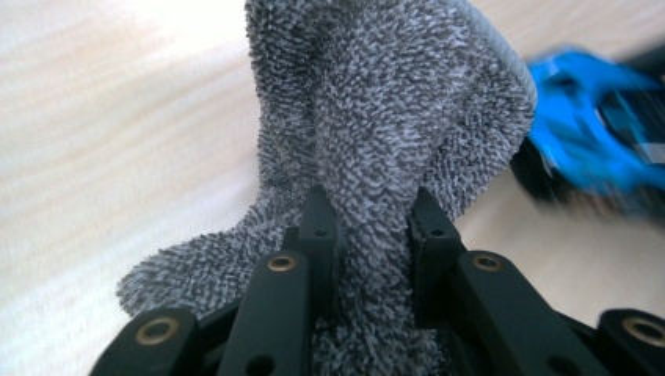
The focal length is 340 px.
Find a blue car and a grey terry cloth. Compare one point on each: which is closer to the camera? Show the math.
Blue car: pixel (590, 155), depth ≈ 14.5 cm
Grey terry cloth: pixel (396, 90), depth ≈ 9.0 cm
Depths: 9.0 < 14.5
Closer to the camera: grey terry cloth
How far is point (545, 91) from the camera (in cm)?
15.1
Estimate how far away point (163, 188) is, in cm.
15.5
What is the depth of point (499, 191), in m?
0.187
